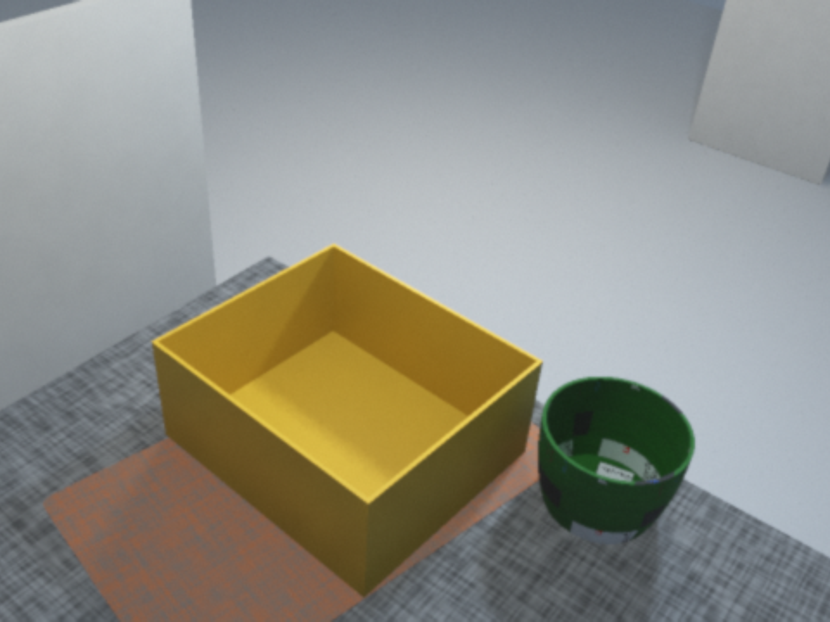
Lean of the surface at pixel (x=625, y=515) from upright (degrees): 7°
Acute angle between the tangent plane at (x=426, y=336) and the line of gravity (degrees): 0°
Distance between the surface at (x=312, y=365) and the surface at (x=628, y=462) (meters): 0.429 m
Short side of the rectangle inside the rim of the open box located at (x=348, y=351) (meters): 0.280 m
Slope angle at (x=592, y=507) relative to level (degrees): 84°
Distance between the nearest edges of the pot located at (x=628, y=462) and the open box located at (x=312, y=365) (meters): 0.023 m
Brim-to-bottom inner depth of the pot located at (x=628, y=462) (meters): 0.112 m
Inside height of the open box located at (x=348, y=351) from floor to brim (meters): 0.144 m
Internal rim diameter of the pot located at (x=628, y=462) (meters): 0.157 m
